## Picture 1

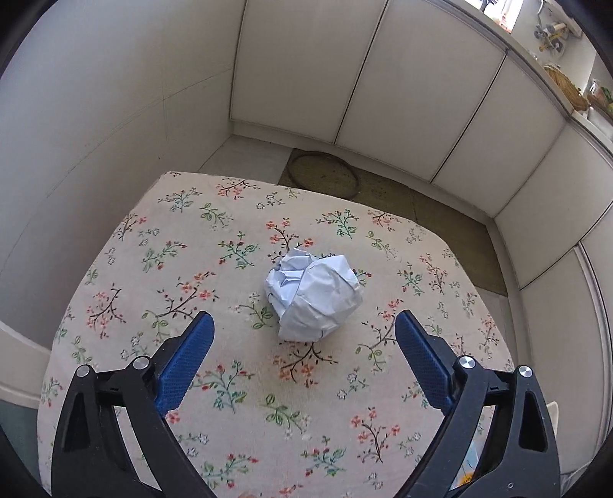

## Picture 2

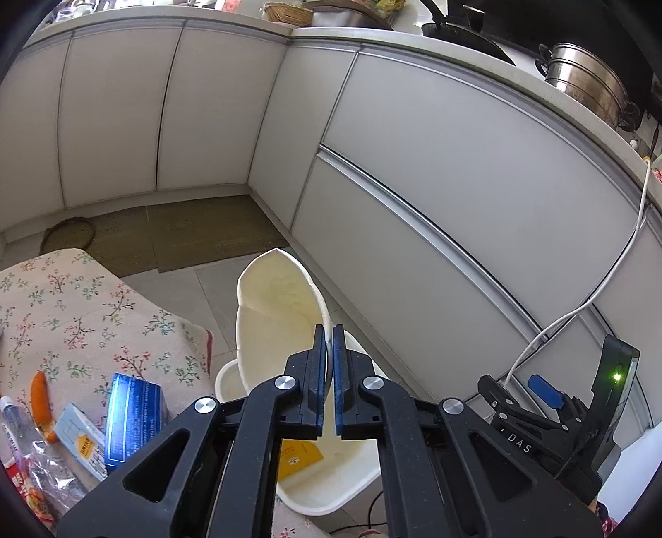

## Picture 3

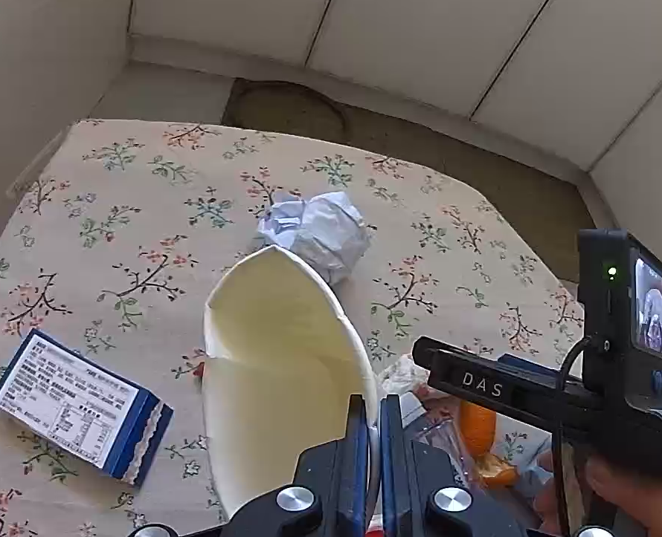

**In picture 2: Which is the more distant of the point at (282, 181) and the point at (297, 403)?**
The point at (282, 181).

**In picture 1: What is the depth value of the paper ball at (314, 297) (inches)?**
Around 6.2 inches.

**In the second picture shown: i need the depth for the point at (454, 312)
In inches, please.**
Around 18.7 inches.

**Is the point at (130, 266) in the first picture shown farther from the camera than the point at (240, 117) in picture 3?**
No.

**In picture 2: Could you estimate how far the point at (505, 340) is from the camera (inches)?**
Around 15.5 inches.

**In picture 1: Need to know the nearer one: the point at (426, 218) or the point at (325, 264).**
The point at (325, 264).

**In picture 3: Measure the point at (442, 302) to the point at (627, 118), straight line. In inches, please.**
Around 38.2 inches.

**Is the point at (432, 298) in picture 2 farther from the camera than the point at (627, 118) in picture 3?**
No.

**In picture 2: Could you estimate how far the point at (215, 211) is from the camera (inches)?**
Around 37.0 inches.

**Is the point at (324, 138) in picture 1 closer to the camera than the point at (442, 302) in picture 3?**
No.

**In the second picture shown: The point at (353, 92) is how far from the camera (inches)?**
Around 21.0 inches.

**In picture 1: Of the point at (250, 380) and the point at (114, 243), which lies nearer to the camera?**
The point at (250, 380).

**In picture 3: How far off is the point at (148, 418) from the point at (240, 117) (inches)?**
Around 29.6 inches.

